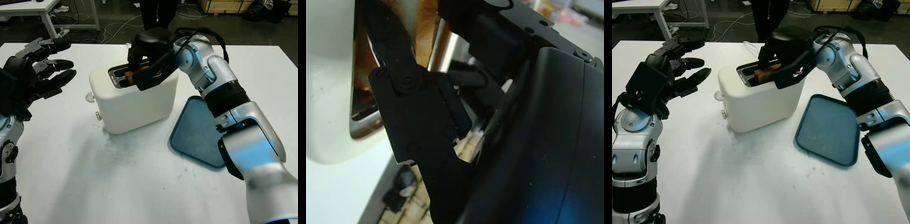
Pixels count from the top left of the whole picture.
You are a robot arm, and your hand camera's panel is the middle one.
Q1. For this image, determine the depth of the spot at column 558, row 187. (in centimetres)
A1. 5.3

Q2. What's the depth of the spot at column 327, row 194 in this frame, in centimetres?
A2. 44.8

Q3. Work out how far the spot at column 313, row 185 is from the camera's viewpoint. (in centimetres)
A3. 38.9

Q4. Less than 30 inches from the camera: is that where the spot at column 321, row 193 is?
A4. Yes

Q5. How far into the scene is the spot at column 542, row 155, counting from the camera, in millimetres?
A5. 56

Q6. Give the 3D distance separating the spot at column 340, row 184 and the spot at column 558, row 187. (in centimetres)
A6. 51.0

